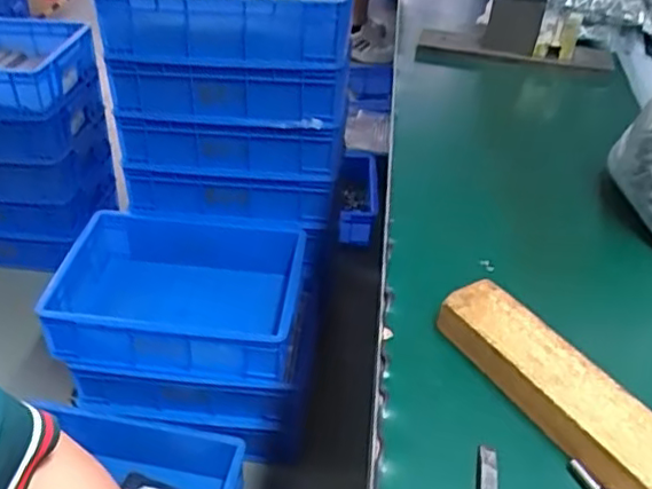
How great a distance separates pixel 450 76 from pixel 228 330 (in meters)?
0.496

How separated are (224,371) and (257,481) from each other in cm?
24.2

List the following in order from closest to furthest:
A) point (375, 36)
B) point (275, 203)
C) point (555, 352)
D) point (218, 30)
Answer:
point (555, 352) < point (218, 30) < point (275, 203) < point (375, 36)

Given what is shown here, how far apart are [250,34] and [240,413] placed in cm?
62.1

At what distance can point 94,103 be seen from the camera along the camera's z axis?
1557 millimetres

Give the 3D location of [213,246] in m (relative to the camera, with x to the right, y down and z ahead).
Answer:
(-0.214, 0.004, 1.287)

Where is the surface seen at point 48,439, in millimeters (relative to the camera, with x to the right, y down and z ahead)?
(-119, 83, 282)

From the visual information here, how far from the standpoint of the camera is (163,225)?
127.7 cm

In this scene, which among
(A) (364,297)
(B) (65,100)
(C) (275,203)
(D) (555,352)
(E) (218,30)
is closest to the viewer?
(D) (555,352)

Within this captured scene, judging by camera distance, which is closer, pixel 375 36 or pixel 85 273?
pixel 85 273

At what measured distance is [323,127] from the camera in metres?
1.147

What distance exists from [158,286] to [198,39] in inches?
17.97

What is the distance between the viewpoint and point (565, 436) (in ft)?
1.158

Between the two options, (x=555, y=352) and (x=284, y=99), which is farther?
(x=284, y=99)

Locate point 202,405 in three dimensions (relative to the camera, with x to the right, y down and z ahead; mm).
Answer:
(-208, 272, 1131)

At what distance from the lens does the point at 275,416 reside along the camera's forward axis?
1.131 metres

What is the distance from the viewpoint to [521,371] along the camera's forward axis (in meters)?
0.374

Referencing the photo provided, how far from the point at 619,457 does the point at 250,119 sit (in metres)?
0.918

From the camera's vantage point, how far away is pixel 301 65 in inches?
43.39

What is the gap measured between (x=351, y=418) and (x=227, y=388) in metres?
0.803

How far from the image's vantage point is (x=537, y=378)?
369 mm

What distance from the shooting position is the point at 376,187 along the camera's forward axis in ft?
5.918

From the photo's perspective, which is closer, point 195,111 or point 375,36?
point 195,111
